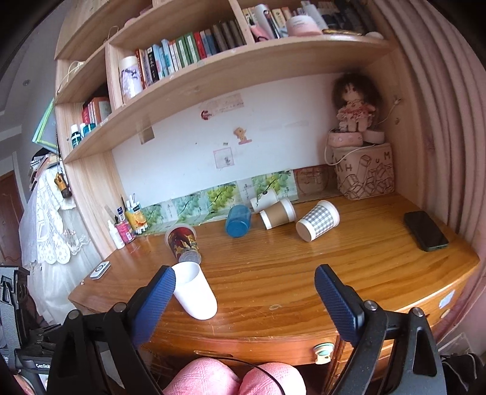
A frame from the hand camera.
Prompt: Which direction, right or left, is a sideways-moving arm going if it passes over the white paper cup located at (193, 292) before the doll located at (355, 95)?
Response: right

Prompt: To stop the doll from being pushed sideways into the white paper cup located at (193, 292), which side of the doll should a stopper go on, right or left, as the camera sees it?
Response: left

Prompt: Which side of the photo, bottom or top, should a crop start from so that the doll disappears before the white paper cup located at (193, 292)?
Response: top

